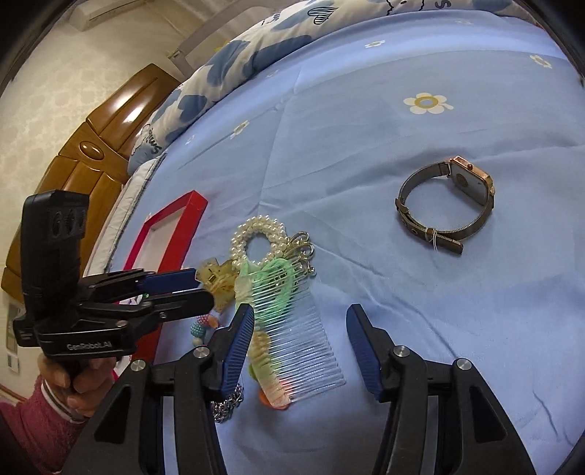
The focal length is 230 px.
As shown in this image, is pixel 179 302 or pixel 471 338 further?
pixel 179 302

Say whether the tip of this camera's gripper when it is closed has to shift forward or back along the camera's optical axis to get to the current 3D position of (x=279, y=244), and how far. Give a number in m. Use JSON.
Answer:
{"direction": "forward", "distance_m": 0.037}

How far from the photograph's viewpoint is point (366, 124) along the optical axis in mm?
187

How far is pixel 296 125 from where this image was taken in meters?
0.254

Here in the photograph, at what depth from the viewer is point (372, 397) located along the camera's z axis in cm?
9.0

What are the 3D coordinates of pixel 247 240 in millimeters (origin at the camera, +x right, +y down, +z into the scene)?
(-44, -9, 197)

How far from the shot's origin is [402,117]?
6.59 inches

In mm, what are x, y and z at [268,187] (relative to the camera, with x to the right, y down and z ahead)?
(-29, -65, 222)

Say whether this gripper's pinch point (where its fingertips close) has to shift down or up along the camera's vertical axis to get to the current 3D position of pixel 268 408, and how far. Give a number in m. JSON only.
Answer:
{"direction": "down", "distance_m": 0.061}

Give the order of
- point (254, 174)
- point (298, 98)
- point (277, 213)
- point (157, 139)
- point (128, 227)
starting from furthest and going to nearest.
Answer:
1. point (157, 139)
2. point (128, 227)
3. point (298, 98)
4. point (254, 174)
5. point (277, 213)

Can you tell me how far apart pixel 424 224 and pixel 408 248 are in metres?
0.018

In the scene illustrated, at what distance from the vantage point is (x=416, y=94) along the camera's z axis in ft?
0.560

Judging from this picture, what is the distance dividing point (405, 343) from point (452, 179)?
0.357 feet

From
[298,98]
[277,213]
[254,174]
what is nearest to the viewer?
[277,213]

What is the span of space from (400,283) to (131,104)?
66.08 inches

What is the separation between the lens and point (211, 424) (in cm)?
4.8

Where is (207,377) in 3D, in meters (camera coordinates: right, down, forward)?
(-0.032, 0.045, 0.066)

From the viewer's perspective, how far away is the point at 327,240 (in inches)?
6.09

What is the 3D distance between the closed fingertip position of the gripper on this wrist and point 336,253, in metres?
0.045

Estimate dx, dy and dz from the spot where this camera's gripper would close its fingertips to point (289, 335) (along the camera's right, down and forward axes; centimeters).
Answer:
(-0.6, 1.6, 0.5)

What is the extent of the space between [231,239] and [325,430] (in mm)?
185

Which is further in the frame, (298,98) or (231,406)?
(298,98)

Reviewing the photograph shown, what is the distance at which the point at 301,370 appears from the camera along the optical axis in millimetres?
118

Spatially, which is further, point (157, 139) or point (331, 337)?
point (157, 139)

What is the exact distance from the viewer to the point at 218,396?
6.2cm

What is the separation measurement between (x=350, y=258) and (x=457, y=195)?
0.084 meters

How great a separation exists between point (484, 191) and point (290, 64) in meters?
0.616
